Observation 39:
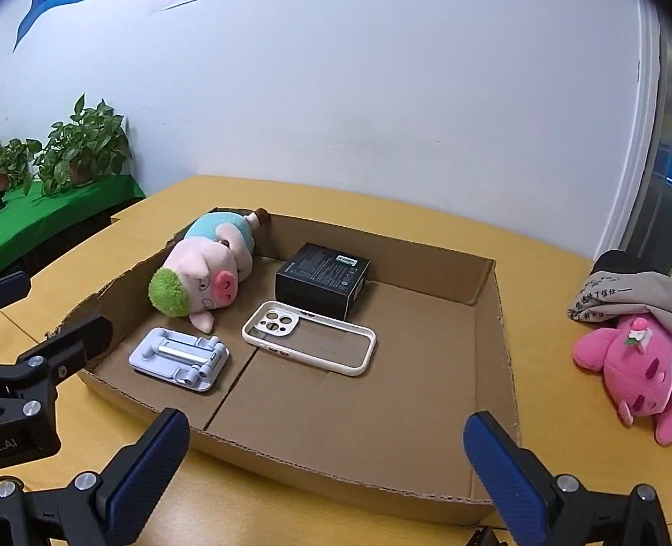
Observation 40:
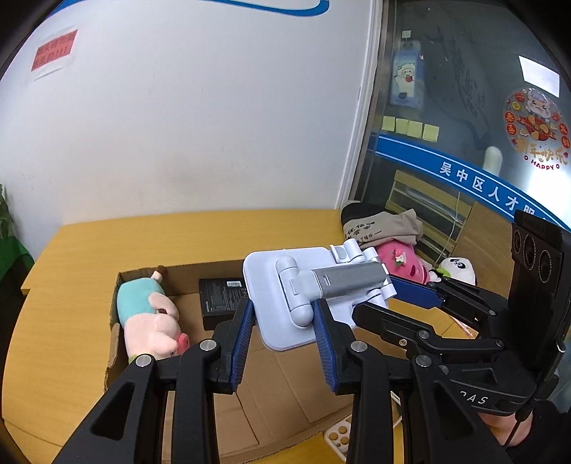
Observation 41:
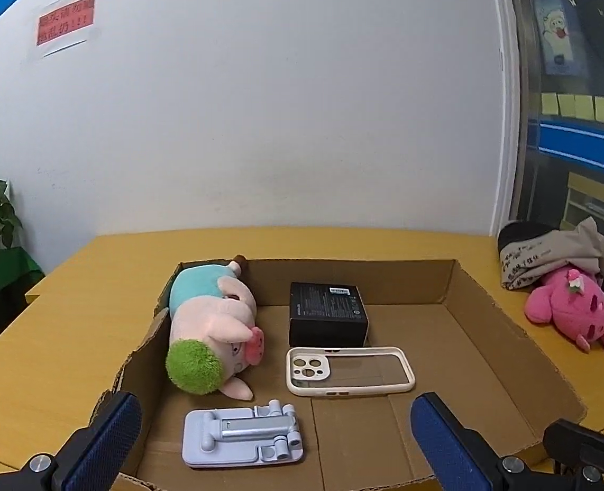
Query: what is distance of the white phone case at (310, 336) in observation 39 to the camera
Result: 38.8 cm
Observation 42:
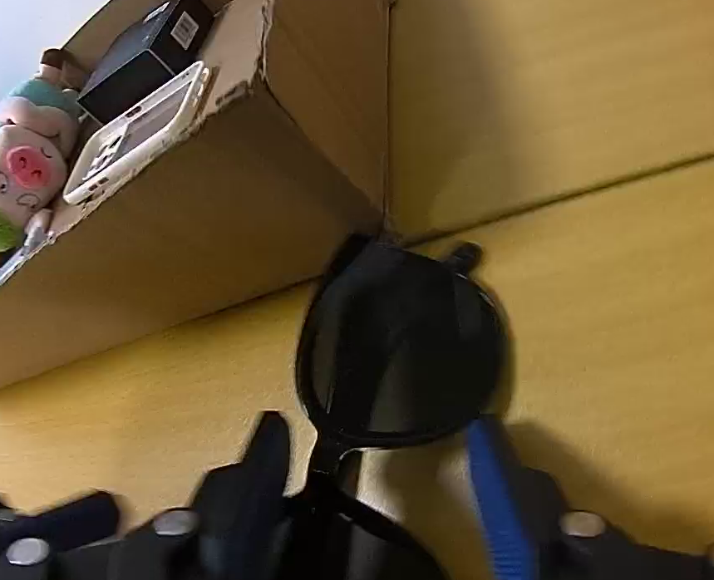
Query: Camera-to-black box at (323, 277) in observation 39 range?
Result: 41.9 cm
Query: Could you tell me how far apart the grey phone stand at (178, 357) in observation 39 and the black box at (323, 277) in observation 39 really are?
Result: 20.2 cm
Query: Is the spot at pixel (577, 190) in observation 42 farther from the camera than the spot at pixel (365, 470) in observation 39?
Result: no
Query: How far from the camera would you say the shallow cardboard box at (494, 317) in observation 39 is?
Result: 35.1 cm
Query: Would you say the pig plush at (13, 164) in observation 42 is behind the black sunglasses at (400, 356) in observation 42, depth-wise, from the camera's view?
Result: yes
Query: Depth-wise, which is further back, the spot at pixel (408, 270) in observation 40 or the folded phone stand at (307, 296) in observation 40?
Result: the spot at pixel (408, 270) in observation 40
